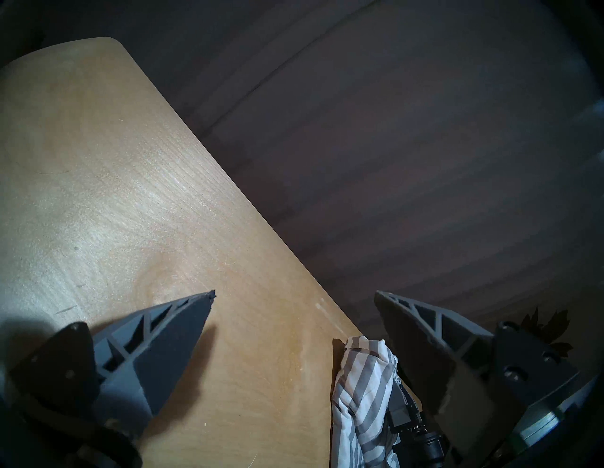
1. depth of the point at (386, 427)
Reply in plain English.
The depth is 30.7cm.
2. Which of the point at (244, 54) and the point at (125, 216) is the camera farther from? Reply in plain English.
The more distant is the point at (244, 54).
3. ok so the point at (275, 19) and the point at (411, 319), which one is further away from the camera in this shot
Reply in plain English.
The point at (275, 19) sits farther back.
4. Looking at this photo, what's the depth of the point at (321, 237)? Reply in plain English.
It's about 101.5cm away.
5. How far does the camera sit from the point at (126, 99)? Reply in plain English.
Approximately 21.4cm.
